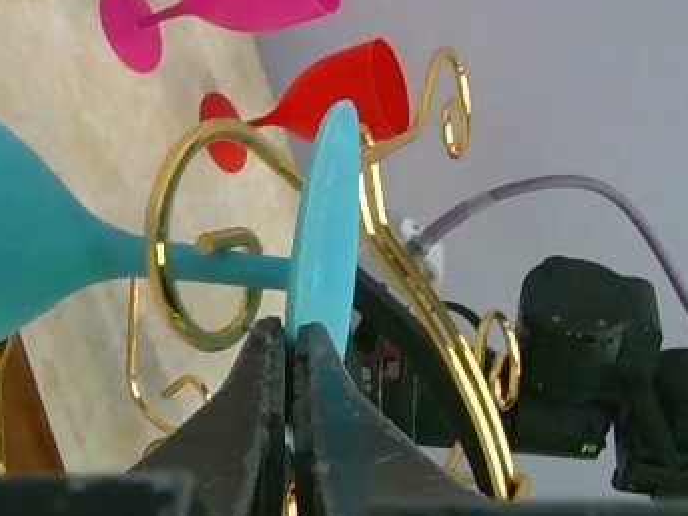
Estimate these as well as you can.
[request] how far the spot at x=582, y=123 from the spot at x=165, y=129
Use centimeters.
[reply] 40.9 centimeters or so.
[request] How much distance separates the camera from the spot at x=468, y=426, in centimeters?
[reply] About 26.4 centimeters from the camera.
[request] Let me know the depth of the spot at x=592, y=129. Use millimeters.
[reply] Somewhere near 780 millimeters.
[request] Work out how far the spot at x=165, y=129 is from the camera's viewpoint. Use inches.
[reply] Depth: 24.7 inches.
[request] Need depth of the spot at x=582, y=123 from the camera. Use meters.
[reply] Somewhere near 0.781 meters.
